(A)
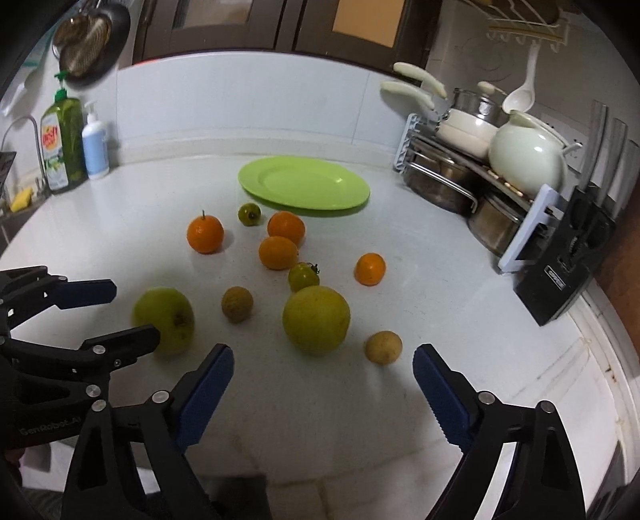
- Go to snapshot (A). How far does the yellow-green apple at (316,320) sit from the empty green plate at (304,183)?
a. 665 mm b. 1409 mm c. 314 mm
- c
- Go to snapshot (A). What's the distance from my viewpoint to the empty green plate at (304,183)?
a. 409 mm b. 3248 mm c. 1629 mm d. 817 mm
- a
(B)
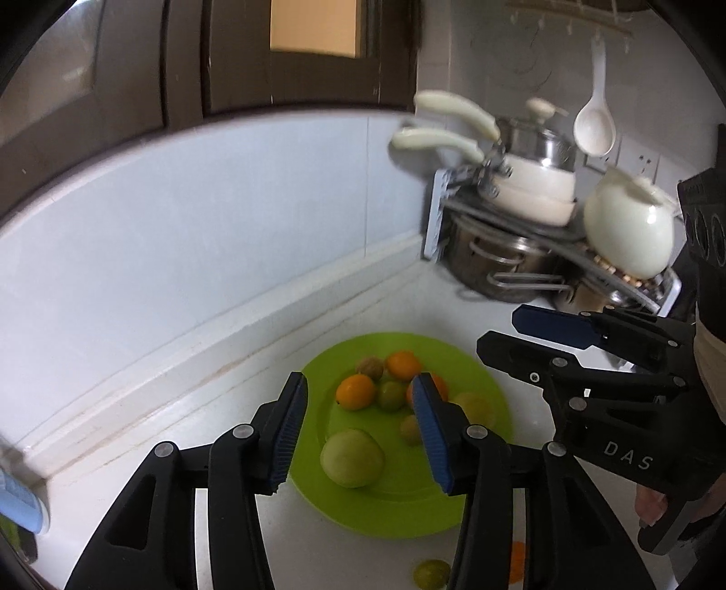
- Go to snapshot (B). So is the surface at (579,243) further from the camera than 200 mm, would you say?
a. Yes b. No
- a
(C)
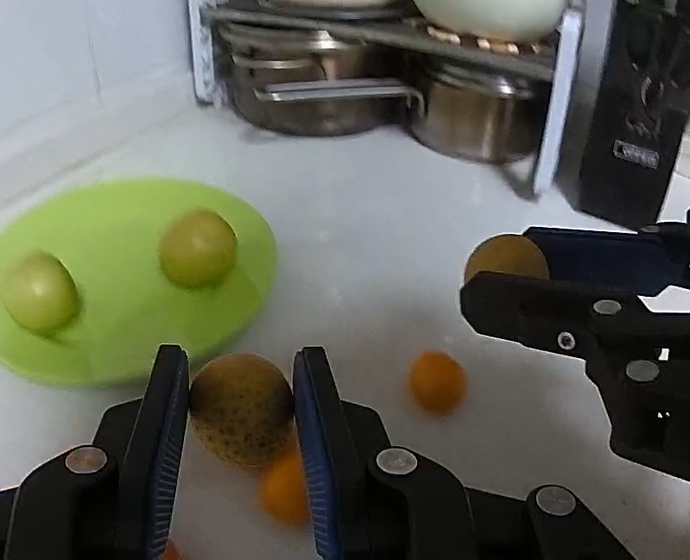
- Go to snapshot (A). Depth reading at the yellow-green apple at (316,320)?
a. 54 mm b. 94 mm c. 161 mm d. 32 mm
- c
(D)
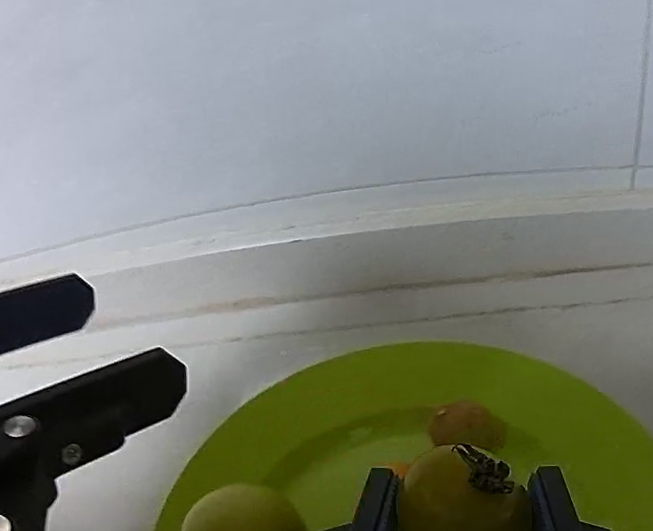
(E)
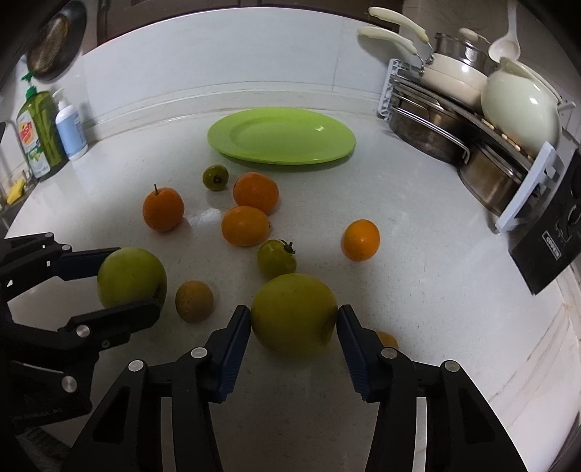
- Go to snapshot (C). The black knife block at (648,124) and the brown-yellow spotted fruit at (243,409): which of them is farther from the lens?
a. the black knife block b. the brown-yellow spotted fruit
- a
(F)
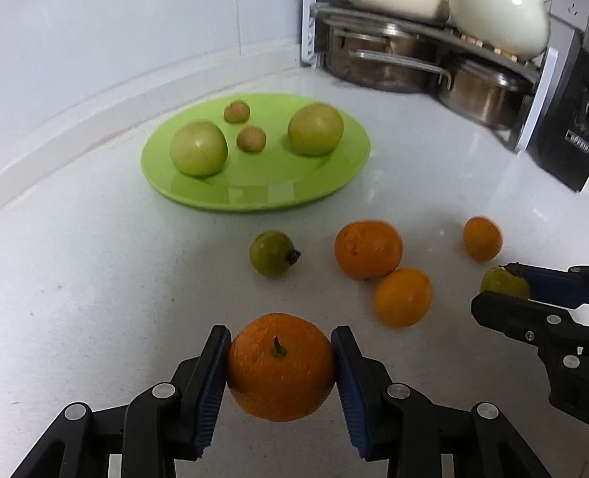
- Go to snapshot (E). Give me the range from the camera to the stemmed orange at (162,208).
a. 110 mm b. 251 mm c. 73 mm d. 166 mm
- d
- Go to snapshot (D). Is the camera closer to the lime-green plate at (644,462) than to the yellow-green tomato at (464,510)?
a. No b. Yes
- a
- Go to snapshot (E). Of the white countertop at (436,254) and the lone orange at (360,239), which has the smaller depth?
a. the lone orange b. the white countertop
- a
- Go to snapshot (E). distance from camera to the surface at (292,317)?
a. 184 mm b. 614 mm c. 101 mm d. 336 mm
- c
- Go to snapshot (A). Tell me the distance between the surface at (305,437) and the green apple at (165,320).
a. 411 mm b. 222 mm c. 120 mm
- c
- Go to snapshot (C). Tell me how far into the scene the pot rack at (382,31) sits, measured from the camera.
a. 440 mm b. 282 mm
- a
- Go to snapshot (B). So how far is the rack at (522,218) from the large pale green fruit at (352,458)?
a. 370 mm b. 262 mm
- a
